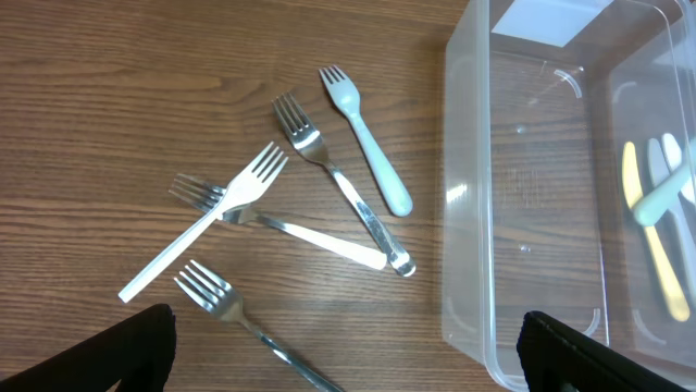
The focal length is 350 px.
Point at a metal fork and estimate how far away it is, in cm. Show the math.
Pixel: (302, 134)
Edges: (276, 98), (407, 276)
Span in pixels = sqrt((407 - 276)**2 + (276 - 98)**2) = 221 px
Actual span ~ 19.9 cm
Distance = focal length * actual span / span in pixels = 350 * 19.9 / 221 = 31.5 cm
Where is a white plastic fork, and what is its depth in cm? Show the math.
Pixel: (342, 88)
Edges: (330, 66), (405, 215)
Span in pixels = sqrt((405 - 330)**2 + (215 - 66)**2) = 167 px
Actual span ~ 15.8 cm
Distance = focal length * actual span / span in pixels = 350 * 15.8 / 167 = 33.1 cm
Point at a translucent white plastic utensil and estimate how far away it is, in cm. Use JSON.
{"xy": [670, 145], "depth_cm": 30.9}
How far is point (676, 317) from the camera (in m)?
0.334
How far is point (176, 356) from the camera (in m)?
0.267
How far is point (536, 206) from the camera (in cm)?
34.1
